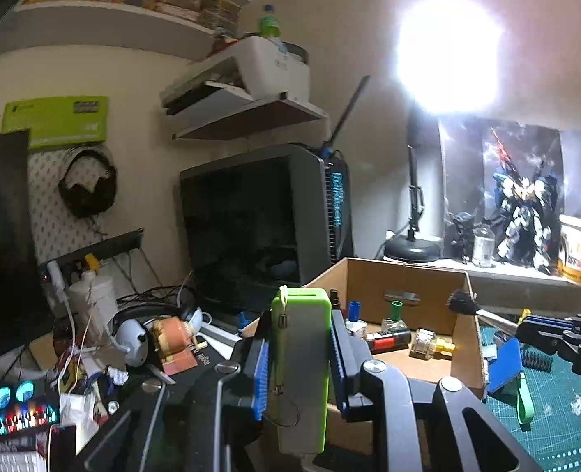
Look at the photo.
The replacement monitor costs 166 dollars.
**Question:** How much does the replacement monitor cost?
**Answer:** It costs 166 dollars.

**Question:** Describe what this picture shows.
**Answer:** A robot gripper holds a bright green object in front of a cluttered workspace with a box of small items, a computer, cables and shelves.

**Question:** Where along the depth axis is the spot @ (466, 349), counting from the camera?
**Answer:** 266 mm

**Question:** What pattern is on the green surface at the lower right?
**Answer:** A grid of lines

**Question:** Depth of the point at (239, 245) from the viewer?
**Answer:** 676 mm

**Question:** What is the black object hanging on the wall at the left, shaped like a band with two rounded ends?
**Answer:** A pair of headphones

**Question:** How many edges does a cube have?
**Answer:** 12 edges

